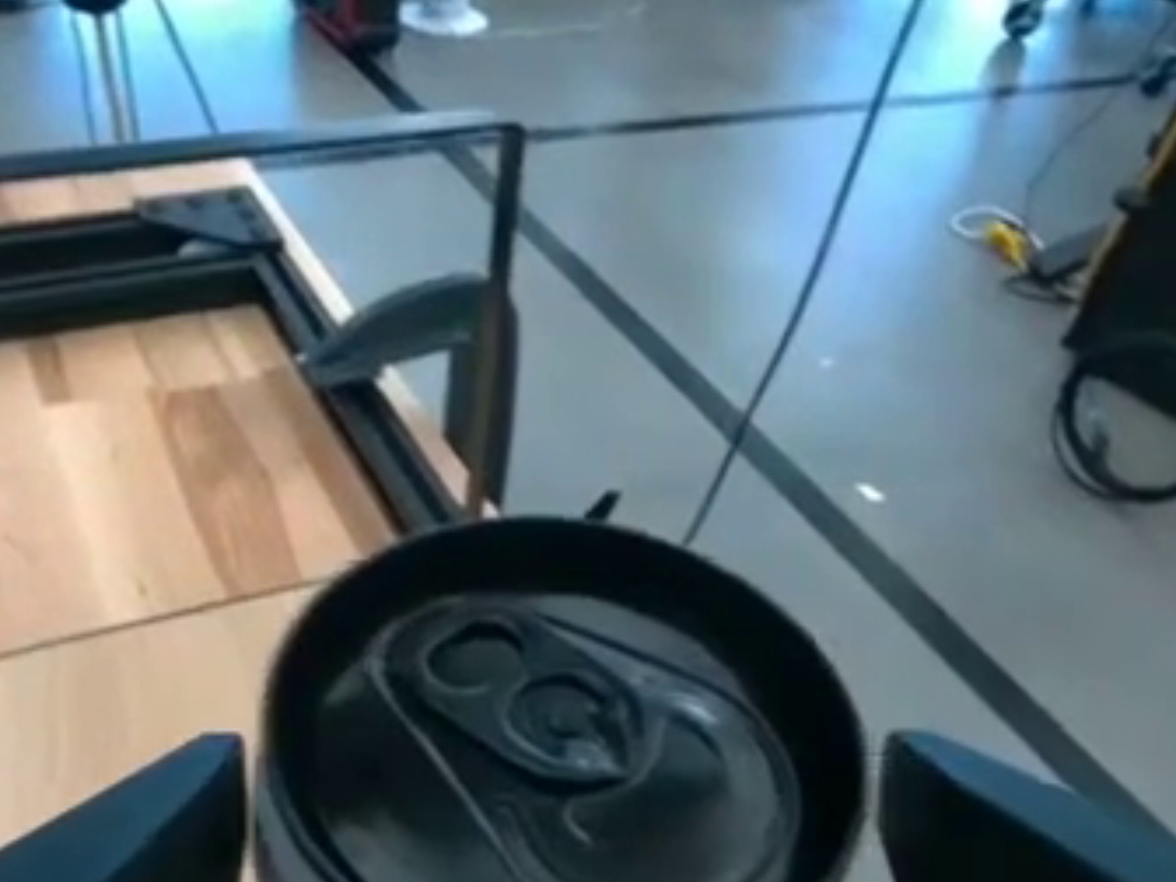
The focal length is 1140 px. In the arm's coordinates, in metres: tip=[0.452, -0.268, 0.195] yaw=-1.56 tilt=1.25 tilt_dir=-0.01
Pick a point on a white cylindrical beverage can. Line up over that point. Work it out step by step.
White cylindrical beverage can: pixel (561, 803)
Spot straight below the gripper: (578, 772)
Offset right in the picture: about -0.004 m
Offset up in the picture: about -0.011 m
Picture right, in the arm's axes = (cos(yaw), sin(yaw)) = (cos(-1.56), sin(-1.56)) = (0.011, -1.000)
Picture up, in the arm's axes = (-sin(yaw), cos(yaw)) = (1.000, 0.011)
Move = offset right * picture right + offset up * picture up = -0.004 * (0.011, -1.000) + (-0.011) * (1.000, 0.011) = (-0.011, 0.004) m
Goal = tip + move = (0.452, -0.268) + (-0.011, 0.004) = (0.441, -0.264) m
Length of the move = sqrt((-0.011)^2 + 0.004^2) = 0.012 m
Already lined up (within 0.02 m)? 0.012 < 0.02, so yes
